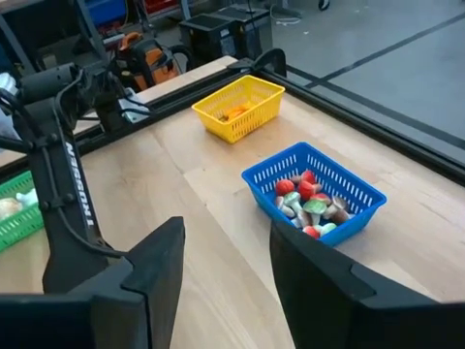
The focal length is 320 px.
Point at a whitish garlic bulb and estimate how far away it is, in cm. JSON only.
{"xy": [8, 206], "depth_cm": 53.6}
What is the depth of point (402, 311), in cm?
4.8
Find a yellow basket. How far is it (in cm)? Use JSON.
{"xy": [251, 92], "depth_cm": 67.4}
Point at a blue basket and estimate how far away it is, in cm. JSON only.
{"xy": [300, 158], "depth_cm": 47.5}
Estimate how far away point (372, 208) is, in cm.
35.5
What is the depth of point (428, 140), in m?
1.64
